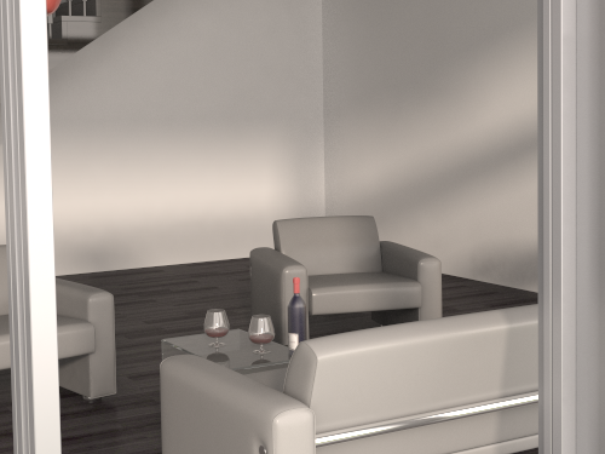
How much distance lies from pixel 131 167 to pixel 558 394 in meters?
6.79

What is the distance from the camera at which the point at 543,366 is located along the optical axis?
3140 millimetres

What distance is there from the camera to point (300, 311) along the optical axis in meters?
4.91

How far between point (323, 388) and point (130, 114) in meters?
6.55

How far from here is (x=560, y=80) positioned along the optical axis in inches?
118

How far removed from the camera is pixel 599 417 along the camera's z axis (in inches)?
120

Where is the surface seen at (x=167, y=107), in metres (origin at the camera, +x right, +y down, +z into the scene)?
(-1.21, -1.07, 9.55)

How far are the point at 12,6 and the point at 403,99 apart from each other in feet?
23.8

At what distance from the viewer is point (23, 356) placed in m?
2.26

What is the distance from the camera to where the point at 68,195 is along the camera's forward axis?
9162 millimetres

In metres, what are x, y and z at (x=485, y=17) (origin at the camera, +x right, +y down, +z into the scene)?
(1.42, -1.62, 8.24)

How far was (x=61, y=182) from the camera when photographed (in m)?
9.11

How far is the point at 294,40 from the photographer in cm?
1015

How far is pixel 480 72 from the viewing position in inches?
329

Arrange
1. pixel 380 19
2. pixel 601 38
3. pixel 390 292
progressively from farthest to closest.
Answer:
pixel 380 19 > pixel 390 292 > pixel 601 38

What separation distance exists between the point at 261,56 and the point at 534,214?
3289 millimetres

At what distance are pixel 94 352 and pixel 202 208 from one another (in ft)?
15.6

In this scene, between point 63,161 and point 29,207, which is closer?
point 29,207

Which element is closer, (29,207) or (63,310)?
(29,207)

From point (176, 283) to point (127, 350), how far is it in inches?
93.3

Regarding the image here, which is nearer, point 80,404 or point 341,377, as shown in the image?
point 341,377

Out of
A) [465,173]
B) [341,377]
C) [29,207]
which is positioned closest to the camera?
[29,207]

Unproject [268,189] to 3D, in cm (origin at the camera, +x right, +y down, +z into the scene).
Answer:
(-33, -36, 1014)
